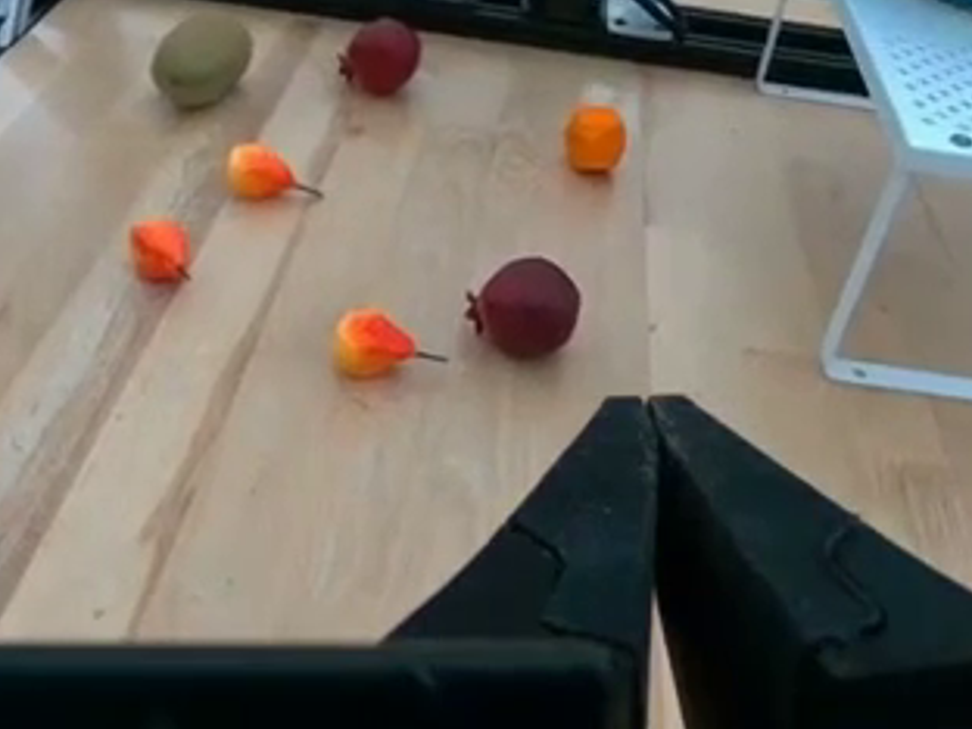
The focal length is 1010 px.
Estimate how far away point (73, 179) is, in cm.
54.8
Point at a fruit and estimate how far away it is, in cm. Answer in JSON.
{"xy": [521, 306], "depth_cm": 46.4}
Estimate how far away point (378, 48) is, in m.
0.646
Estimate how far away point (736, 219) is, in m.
0.602
